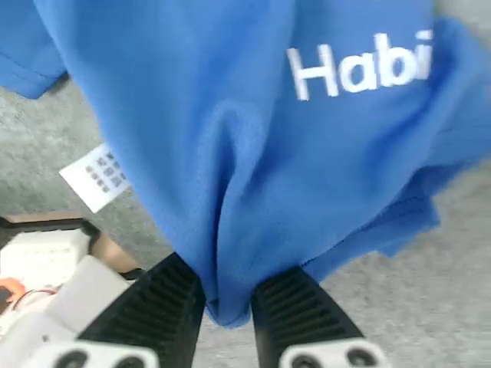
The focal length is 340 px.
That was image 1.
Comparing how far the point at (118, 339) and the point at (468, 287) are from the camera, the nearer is the point at (118, 339).
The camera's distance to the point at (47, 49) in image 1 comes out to 17.8cm.
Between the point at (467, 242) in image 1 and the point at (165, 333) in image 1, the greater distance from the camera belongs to the point at (467, 242) in image 1.
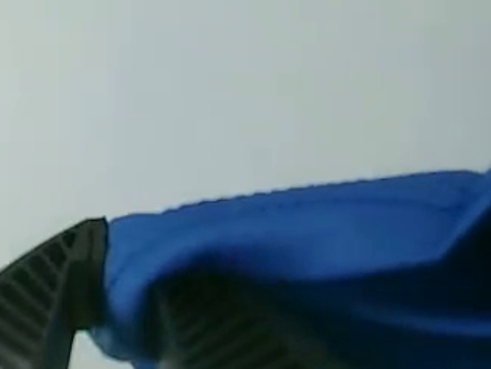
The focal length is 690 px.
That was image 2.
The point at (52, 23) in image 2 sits 50.6cm from the camera.
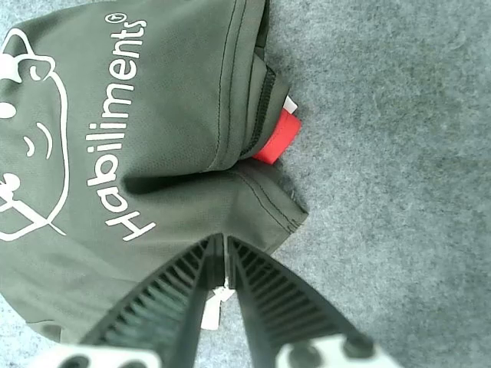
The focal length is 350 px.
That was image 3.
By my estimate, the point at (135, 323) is 8.6cm from the camera.
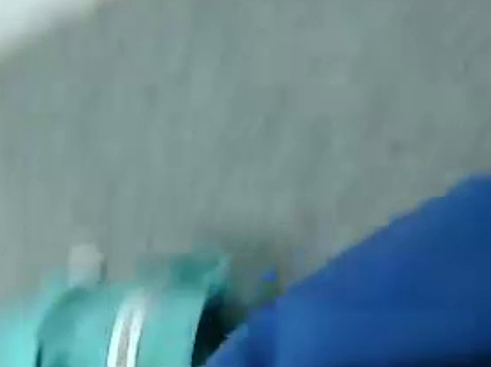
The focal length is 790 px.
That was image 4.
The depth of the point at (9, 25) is 49.4cm.
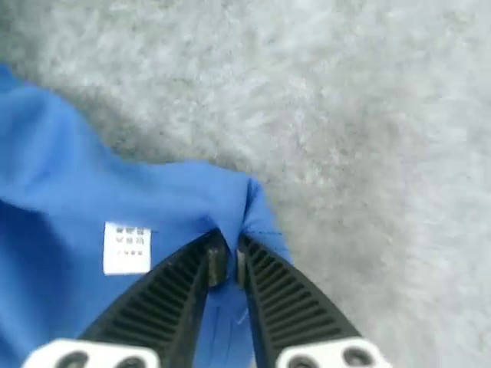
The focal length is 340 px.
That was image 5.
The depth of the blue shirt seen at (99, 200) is 12.4cm.
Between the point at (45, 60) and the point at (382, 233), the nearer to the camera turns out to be the point at (45, 60).
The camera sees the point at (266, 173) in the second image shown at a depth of 57.4cm.
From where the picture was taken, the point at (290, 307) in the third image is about 9.3cm away.
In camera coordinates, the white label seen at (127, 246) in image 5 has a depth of 13.8cm.
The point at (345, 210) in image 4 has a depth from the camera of 34.1cm.
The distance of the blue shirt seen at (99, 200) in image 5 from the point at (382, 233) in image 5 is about 14.4cm.
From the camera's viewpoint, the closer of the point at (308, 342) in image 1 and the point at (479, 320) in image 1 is the point at (308, 342) in image 1.
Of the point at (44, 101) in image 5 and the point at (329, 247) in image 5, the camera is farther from the point at (329, 247) in image 5.
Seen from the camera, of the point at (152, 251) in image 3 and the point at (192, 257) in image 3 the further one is the point at (152, 251) in image 3.
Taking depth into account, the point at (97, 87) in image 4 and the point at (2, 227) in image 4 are 9.1cm apart.
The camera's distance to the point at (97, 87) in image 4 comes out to 43.9cm.
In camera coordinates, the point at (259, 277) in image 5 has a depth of 10.6cm.
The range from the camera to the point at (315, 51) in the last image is 15.8cm.
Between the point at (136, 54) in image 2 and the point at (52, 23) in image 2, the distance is 6.9cm.
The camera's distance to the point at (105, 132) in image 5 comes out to 13.6cm.
